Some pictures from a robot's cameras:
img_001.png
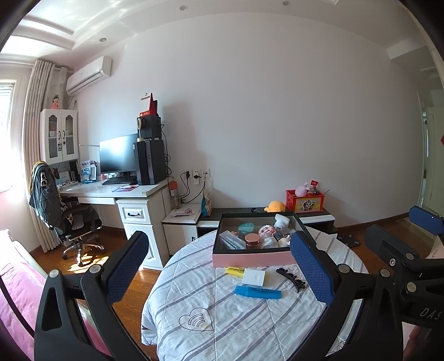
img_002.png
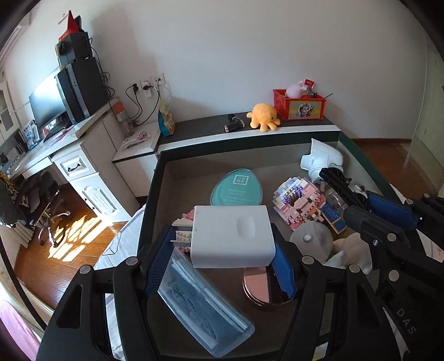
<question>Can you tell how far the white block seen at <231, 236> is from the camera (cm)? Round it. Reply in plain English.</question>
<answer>That's 9 centimeters.</answer>
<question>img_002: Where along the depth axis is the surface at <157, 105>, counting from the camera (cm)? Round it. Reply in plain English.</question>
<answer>I'd estimate 103 centimeters.</answer>
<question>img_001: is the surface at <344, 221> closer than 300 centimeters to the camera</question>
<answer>yep</answer>
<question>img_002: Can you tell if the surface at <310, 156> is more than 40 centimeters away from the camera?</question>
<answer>nope</answer>
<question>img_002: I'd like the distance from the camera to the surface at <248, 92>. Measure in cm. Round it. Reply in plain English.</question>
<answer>Around 105 centimeters.</answer>
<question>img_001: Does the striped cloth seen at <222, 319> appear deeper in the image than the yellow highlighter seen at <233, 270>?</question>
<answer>nope</answer>
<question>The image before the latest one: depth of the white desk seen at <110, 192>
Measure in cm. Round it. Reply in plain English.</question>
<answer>119 centimeters, roughly.</answer>
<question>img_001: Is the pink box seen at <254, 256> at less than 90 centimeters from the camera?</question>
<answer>yep</answer>
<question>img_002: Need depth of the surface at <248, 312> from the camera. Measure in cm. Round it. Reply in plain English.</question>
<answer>12 centimeters.</answer>
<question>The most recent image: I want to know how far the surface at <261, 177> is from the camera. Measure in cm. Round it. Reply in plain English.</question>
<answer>23 centimeters from the camera.</answer>
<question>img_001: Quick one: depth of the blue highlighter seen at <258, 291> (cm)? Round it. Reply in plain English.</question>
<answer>Somewhere near 30 centimeters.</answer>
